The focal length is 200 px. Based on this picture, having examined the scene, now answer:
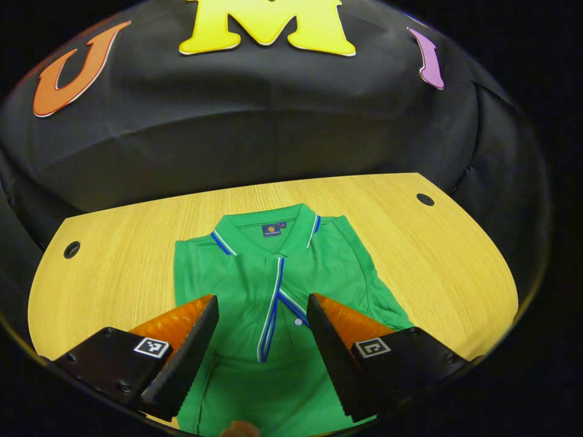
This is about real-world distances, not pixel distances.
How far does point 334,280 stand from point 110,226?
42.7 centimetres

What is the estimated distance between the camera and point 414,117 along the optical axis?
0.339 metres

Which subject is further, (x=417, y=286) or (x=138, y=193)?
(x=138, y=193)

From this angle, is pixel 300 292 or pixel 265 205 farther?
pixel 265 205

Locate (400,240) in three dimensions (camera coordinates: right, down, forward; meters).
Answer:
(0.179, 0.040, 0.282)

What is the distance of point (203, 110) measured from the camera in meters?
0.262

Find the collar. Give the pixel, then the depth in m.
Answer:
(266, 233), 0.294 m

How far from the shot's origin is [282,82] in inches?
10.28

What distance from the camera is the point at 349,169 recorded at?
447 millimetres

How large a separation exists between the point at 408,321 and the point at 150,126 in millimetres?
509

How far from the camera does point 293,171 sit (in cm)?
41.0

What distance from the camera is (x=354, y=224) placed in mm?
311

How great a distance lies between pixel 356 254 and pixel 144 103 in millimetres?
441

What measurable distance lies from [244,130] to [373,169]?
0.324 m

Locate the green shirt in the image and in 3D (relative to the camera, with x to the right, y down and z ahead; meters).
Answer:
(269, 291), at (-0.024, 0.096, 0.212)

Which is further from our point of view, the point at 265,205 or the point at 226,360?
the point at 265,205

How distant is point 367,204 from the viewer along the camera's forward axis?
1.164 ft

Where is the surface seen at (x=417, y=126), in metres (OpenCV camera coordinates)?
(0.316, -0.248, 0.352)

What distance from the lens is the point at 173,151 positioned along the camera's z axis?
29.5cm
